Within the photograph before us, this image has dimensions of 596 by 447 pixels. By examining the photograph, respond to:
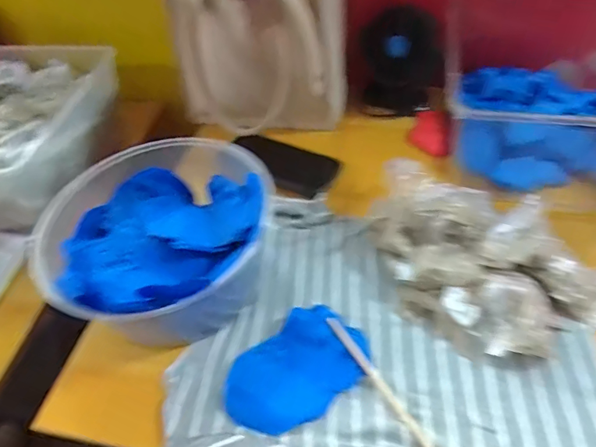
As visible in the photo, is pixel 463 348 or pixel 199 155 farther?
pixel 199 155

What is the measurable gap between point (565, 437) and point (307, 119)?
0.437 metres

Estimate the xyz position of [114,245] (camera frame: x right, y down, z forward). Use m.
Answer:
(-0.196, 0.023, 0.477)

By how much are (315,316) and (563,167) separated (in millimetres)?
357

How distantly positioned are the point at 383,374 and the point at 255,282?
16.3 cm

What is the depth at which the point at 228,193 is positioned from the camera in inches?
19.80

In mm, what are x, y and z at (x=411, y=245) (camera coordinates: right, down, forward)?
(116, 23, 455)

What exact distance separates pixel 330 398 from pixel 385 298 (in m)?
0.116

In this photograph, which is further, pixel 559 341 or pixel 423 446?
pixel 559 341

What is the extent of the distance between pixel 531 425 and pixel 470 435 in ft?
0.169

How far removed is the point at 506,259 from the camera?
1.377 feet

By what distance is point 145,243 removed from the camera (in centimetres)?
47.0

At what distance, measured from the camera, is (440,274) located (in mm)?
435

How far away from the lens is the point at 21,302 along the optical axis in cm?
55.7

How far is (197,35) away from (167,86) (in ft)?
0.827

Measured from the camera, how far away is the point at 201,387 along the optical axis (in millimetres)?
407

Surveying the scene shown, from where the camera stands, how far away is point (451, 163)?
540 millimetres

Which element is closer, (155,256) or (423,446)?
(423,446)

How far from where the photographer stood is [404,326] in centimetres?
43.5

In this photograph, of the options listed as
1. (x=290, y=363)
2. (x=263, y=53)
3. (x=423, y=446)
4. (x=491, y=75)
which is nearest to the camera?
(x=423, y=446)

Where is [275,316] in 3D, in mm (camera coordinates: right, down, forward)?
(-23, 96, 455)

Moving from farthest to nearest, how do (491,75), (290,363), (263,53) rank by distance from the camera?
(491,75) → (263,53) → (290,363)

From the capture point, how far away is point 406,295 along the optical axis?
0.447 m
